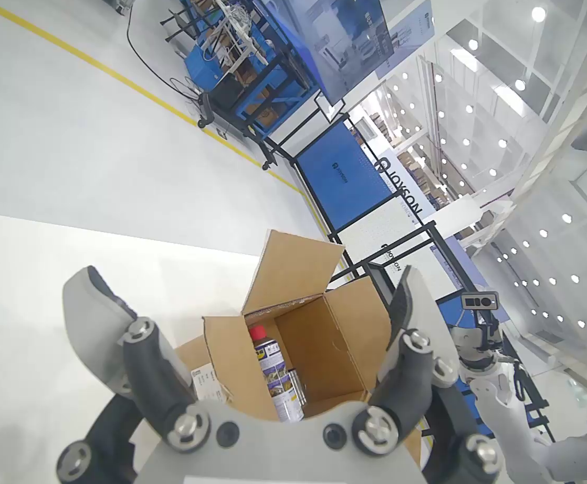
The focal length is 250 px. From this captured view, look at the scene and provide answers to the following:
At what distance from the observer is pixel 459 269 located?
103.0cm

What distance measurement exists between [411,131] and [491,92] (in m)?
1.631

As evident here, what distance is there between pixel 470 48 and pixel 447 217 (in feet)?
9.614

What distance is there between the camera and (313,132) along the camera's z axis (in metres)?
3.843

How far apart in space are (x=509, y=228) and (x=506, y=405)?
7286 millimetres

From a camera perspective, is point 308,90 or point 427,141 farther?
point 427,141

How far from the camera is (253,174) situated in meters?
2.791

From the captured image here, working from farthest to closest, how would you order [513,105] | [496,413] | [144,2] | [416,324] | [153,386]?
1. [513,105]
2. [144,2]
3. [496,413]
4. [416,324]
5. [153,386]

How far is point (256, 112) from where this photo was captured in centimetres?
296.8

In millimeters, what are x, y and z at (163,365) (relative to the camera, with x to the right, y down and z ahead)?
(-39, 36, 70)

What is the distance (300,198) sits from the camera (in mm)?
3693

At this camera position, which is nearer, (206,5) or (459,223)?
(206,5)

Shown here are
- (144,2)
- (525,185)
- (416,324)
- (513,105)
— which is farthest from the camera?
(525,185)

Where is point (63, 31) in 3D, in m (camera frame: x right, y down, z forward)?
(-1.557, -1.448, 1.541)

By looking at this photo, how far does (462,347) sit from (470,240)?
21.010 ft

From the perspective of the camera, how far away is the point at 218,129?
8.750ft

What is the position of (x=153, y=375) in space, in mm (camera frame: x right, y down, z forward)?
(-39, 37, 65)

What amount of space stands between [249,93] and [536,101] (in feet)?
15.719

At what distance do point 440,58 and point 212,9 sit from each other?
4.126 metres

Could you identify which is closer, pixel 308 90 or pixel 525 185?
pixel 308 90

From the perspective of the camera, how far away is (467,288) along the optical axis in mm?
1024

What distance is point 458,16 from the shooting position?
2.912 meters

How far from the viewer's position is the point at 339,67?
2.703 metres
